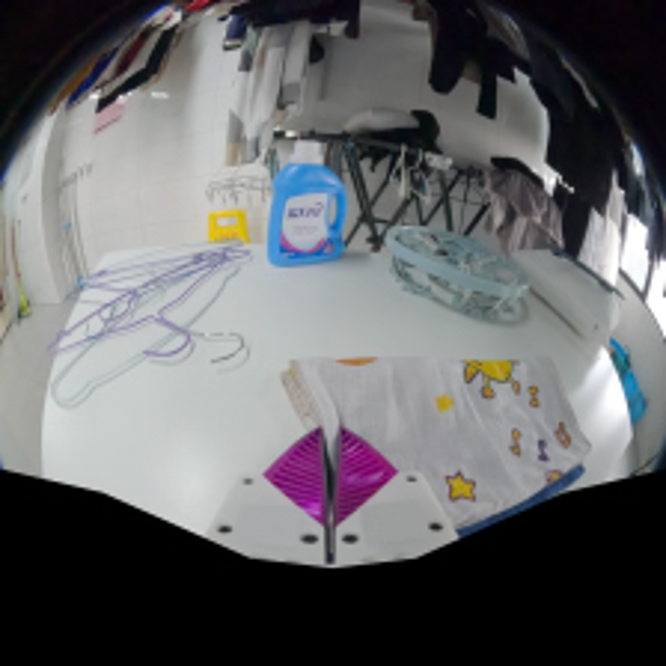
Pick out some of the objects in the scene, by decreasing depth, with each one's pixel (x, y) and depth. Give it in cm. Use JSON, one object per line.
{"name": "black folding drying rack", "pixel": [352, 144], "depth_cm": 81.1}
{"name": "blue detergent bottle", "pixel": [310, 206], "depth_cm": 40.7}
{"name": "light blue drying hanger", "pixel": [486, 283], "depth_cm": 34.4}
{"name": "white patterned cloth", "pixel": [489, 435], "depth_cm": 20.2}

